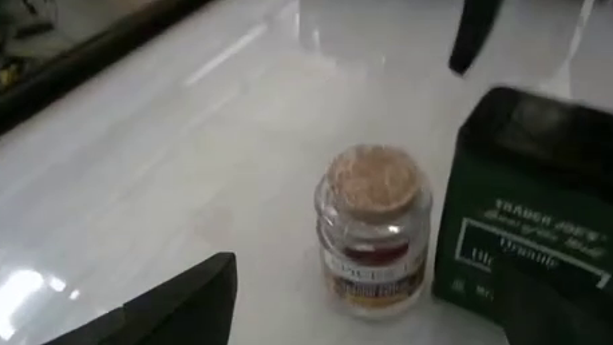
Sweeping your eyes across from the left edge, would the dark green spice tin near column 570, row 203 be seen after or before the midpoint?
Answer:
after
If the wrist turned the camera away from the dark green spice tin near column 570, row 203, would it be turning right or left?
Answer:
left
